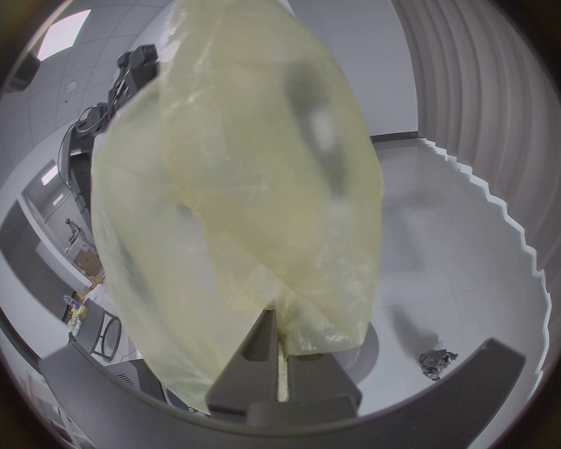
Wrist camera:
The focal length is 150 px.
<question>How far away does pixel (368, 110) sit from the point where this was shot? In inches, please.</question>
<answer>approx. 50.3 inches</answer>
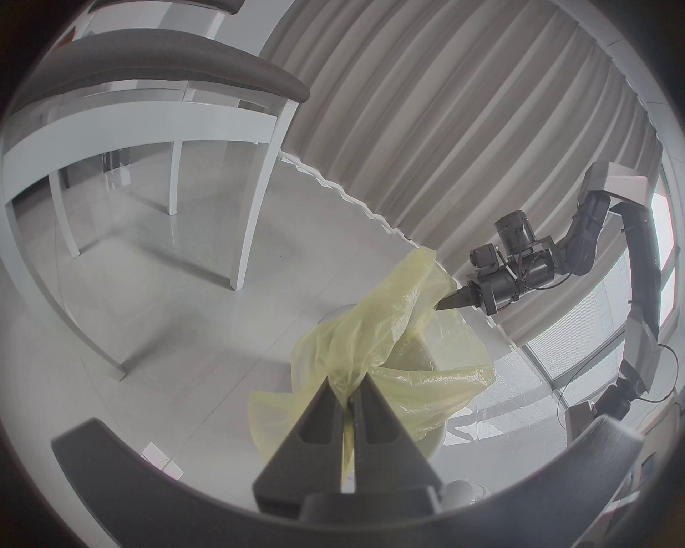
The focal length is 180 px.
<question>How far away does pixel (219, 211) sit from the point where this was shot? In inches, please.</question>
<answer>approx. 22.5 inches</answer>
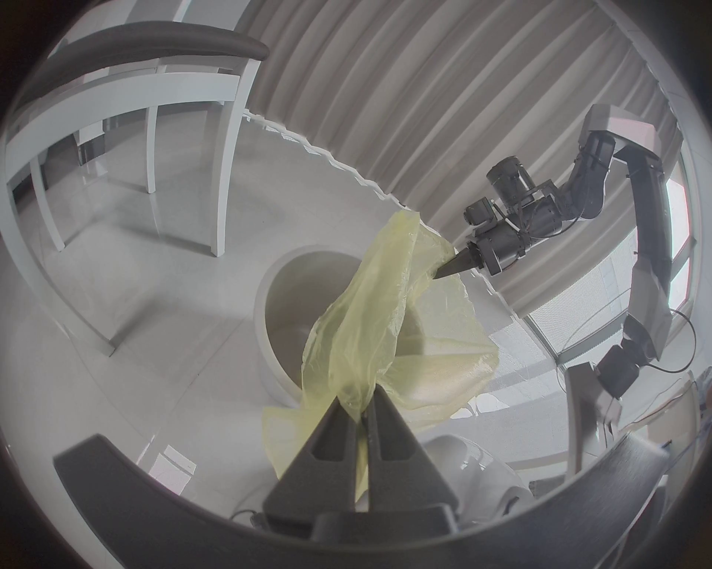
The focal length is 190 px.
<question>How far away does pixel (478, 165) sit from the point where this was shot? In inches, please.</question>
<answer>approx. 36.5 inches</answer>
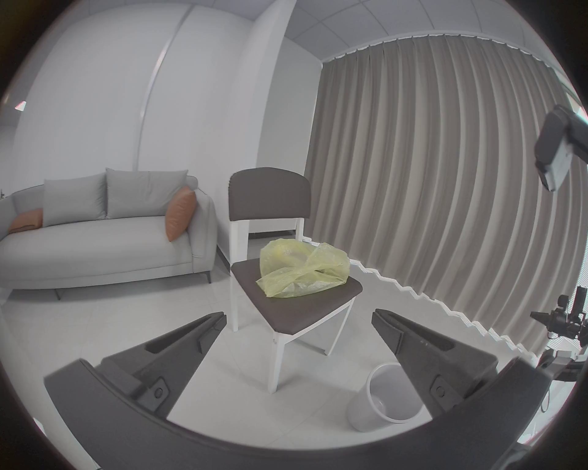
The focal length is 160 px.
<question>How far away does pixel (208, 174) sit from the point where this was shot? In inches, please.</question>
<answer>approx. 54.0 inches</answer>
